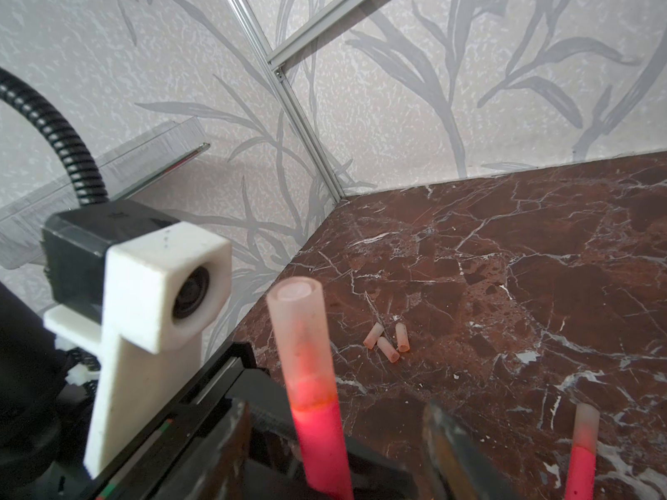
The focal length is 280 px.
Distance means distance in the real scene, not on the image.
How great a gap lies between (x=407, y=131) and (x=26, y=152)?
72.0 centimetres

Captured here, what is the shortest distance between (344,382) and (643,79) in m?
0.601

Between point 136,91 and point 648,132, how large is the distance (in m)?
0.900

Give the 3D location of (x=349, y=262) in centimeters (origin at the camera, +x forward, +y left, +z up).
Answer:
(61.0, -3.3, -2.6)

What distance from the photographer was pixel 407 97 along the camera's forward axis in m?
0.620

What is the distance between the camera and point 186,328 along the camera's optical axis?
92 mm

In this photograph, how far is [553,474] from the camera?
234 millimetres

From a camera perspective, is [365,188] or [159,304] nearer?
[159,304]

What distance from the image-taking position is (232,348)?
0.161 metres

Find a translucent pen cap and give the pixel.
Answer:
[300, 333]

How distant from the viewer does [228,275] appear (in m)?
0.106

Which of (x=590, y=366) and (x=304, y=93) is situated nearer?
(x=590, y=366)

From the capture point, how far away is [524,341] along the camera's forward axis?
1.057ft

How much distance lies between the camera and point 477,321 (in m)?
0.368

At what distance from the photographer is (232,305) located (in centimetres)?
70.9

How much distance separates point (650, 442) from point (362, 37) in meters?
0.697

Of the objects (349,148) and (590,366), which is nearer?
(590,366)

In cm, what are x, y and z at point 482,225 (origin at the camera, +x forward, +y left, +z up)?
(49.2, -25.9, 4.0)
